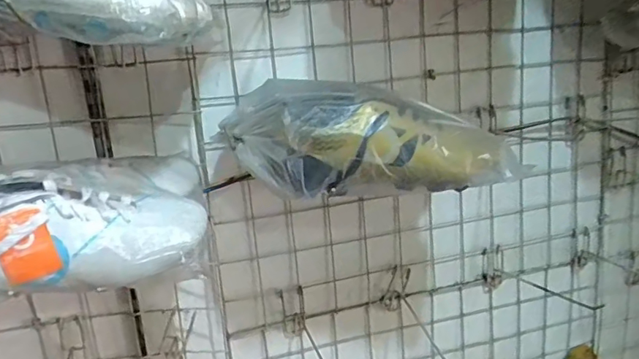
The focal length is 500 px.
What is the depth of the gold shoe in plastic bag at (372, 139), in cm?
50.4
